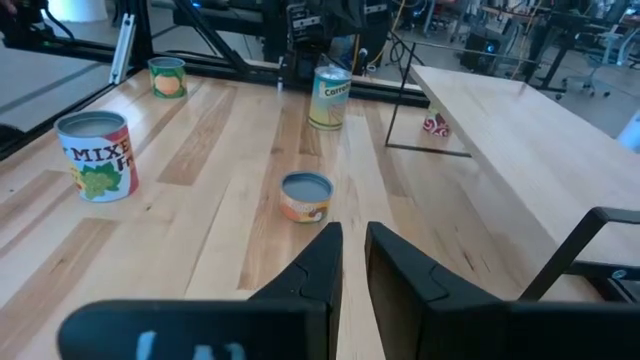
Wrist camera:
| width of the yellow-orange can at pixel (307, 186) in scene | 58 millimetres |
